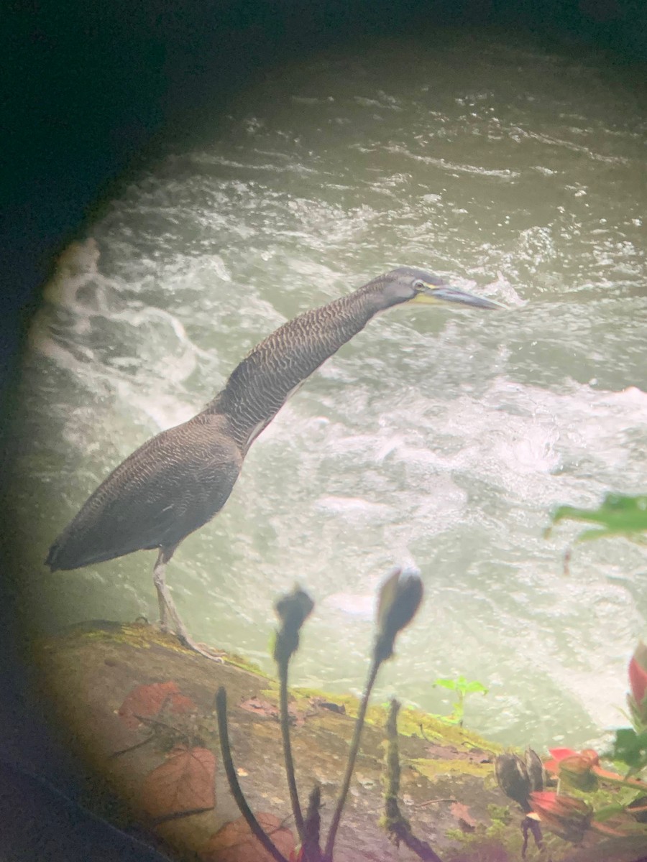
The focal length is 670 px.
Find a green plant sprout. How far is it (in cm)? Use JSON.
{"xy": [460, 694], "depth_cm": 76.6}
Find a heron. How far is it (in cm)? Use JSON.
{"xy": [224, 439], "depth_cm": 78.9}
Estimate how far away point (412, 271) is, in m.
0.778
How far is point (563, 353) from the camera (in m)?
0.826
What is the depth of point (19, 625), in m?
0.762
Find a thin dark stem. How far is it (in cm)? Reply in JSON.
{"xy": [289, 751], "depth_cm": 66.9}
